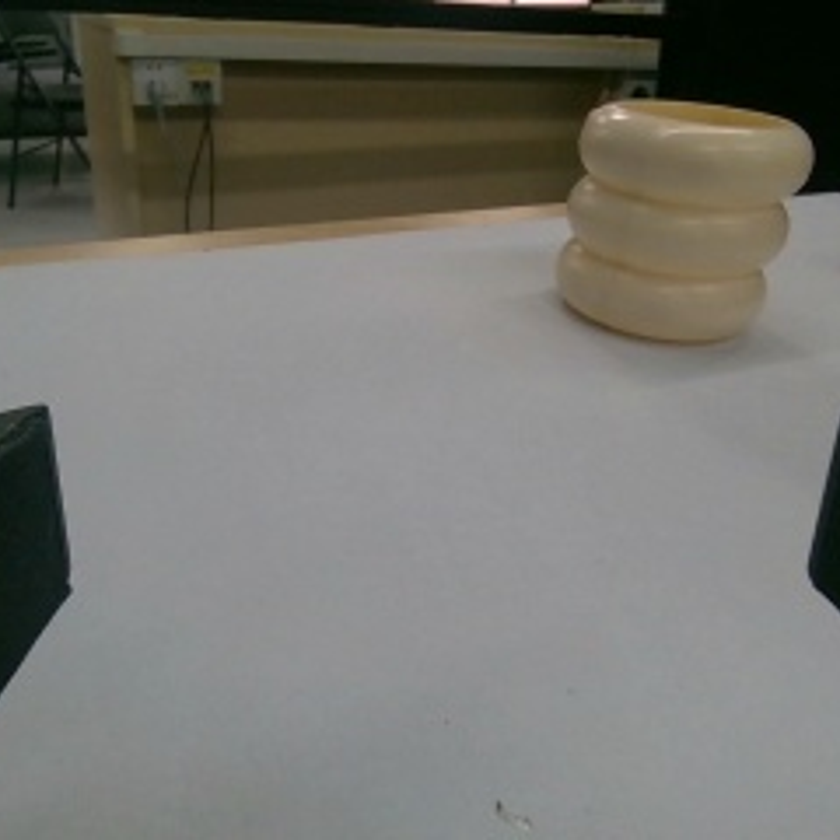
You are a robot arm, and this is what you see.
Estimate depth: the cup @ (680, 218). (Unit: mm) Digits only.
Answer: 337
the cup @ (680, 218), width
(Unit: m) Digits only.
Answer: 0.100
